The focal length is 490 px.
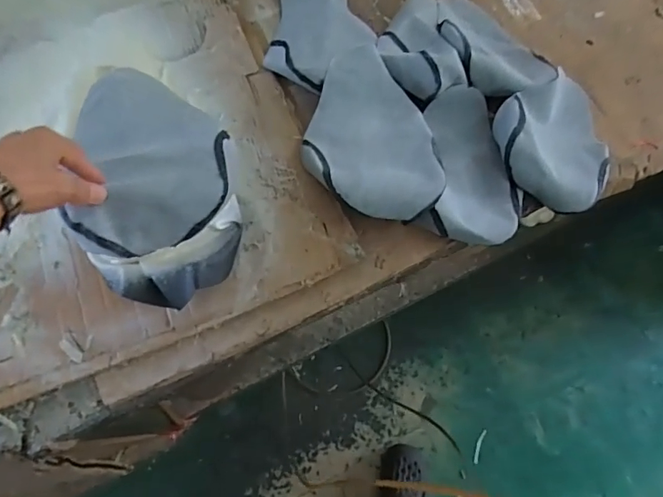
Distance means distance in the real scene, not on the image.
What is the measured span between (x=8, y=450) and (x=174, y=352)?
25.2 centimetres

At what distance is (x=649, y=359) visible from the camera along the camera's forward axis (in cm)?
147.2

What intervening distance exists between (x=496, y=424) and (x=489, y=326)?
284 millimetres

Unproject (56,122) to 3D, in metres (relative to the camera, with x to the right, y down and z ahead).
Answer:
(-0.419, -0.192, 0.741)

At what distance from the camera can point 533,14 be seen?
1.010 metres

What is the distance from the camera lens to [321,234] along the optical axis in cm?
70.6

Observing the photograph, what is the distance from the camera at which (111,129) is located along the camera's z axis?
1.947 feet

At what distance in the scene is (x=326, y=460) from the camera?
52.15 inches

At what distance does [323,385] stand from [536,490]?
0.636 meters

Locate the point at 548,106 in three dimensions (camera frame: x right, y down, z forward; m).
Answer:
(0.390, -0.256, 0.874)

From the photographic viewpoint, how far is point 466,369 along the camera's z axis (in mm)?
1424

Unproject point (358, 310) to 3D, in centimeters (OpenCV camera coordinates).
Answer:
(7.3, 16.9, 132.7)

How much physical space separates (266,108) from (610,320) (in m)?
1.325

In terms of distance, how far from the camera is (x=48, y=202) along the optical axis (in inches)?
16.56

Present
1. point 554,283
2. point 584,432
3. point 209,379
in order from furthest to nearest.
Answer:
point 554,283
point 584,432
point 209,379

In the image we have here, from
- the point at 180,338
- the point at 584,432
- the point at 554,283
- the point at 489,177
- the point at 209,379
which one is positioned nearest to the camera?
the point at 180,338

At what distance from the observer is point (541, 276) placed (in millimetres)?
1566

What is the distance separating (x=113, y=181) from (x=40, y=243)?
261 mm

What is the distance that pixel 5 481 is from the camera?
1.227 metres

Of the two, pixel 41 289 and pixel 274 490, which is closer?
pixel 41 289

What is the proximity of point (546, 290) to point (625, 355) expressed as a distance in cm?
29.2

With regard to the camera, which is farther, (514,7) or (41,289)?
(514,7)

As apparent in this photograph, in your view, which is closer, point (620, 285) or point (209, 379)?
point (209, 379)
